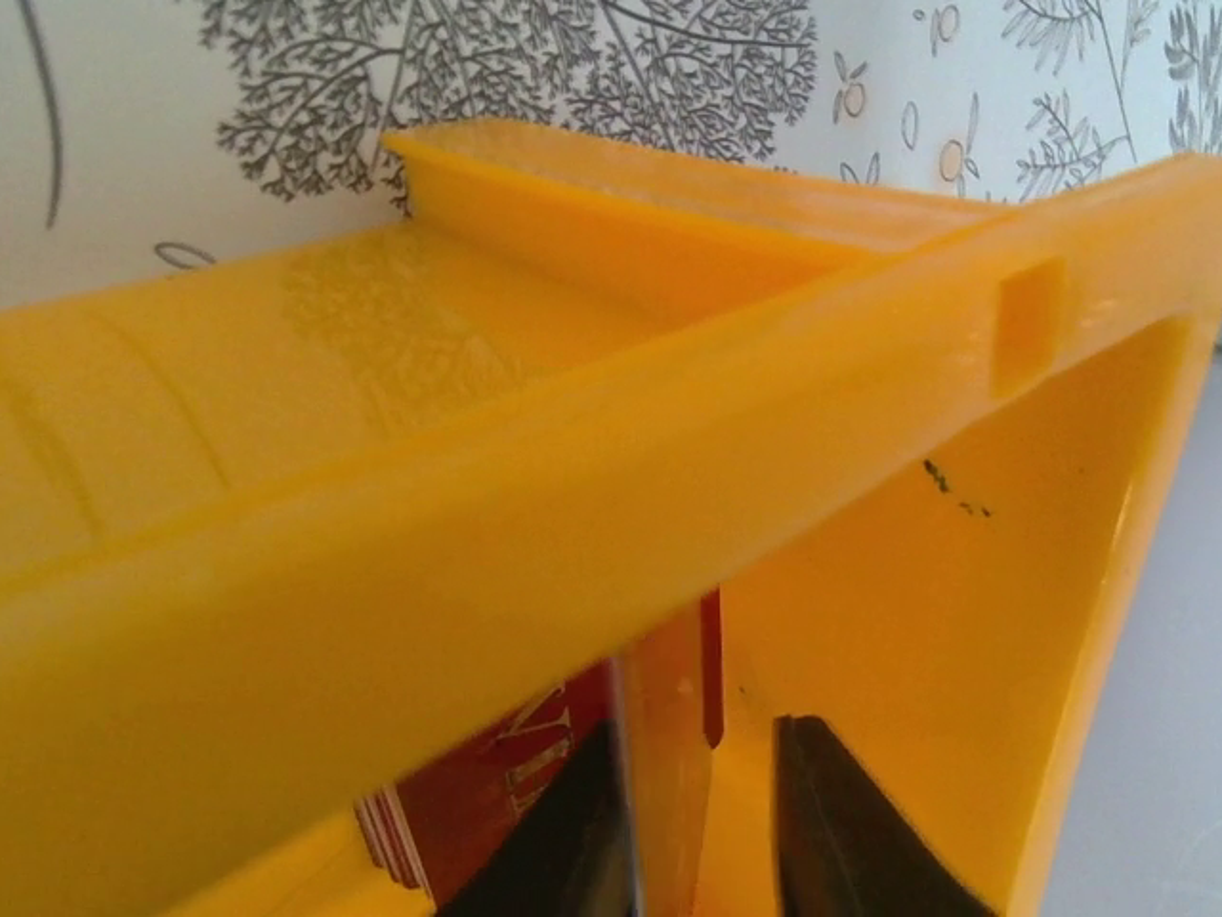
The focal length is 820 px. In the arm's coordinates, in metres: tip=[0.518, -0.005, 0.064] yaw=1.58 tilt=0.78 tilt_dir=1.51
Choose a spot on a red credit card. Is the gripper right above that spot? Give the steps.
Red credit card: pixel (466, 803)
Spot straight below the gripper: (506, 584)
Offset right in the image ≈ -0.021 m
Offset up in the image ≈ -0.013 m
Image right, in the arm's axes = (cos(yaw), sin(yaw)) = (cos(1.58), sin(1.58)) = (-0.009, 1.000)
Image up, in the arm's axes = (-sin(yaw), cos(yaw)) = (-1.000, -0.009)
Move = offset right · image right + offset up · image up = -0.021 · (-0.009, 1.000) + (-0.013) · (-1.000, -0.009) = (0.013, -0.021) m
Goal = tip + move = (0.518, -0.005) + (0.013, -0.021) = (0.531, -0.026) m
Distance to move = √(0.013² + (-0.021)²) = 0.025 m
Lined up (within 0.02 m)? 0.025 ≥ 0.02, so no
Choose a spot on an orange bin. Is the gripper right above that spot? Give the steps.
Orange bin: pixel (466, 535)
Spot straight below the gripper: (506, 584)
Offset right in the image ≈ -0.033 m
Offset up in the image ≈ 0.054 m
Image right, in the arm's axes = (cos(yaw), sin(yaw)) = (cos(1.58), sin(1.58)) = (-0.009, 1.000)
Image up, in the arm's axes = (-sin(yaw), cos(yaw)) = (-1.000, -0.009)
Move = offset right · image right + offset up · image up = -0.033 · (-0.009, 1.000) + 0.054 · (-1.000, -0.009) = (-0.054, -0.033) m
Goal = tip + move = (0.518, -0.005) + (-0.054, -0.033) = (0.464, -0.038) m
Distance to move = √((-0.054)² + (-0.033)²) = 0.063 m
Lined up (within 0.02 m)? 0.063 ≥ 0.02, so no
